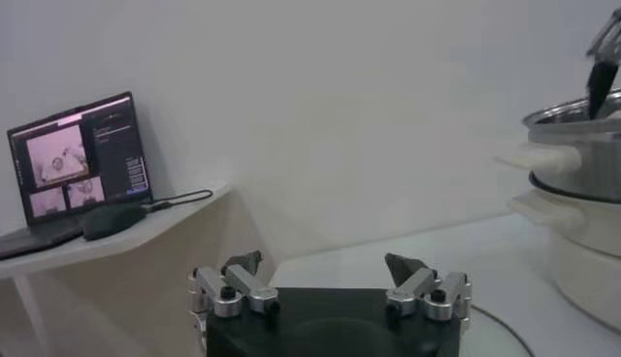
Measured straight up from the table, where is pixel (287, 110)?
31.4 cm

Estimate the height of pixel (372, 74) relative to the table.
33.6 cm

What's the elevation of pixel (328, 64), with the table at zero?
37.9 cm

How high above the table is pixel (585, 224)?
11.0 cm

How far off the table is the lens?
26.1 cm

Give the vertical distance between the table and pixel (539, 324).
0.0 cm

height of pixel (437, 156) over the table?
14.4 cm

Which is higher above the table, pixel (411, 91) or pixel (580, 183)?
pixel (411, 91)

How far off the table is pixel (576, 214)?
12.1 cm

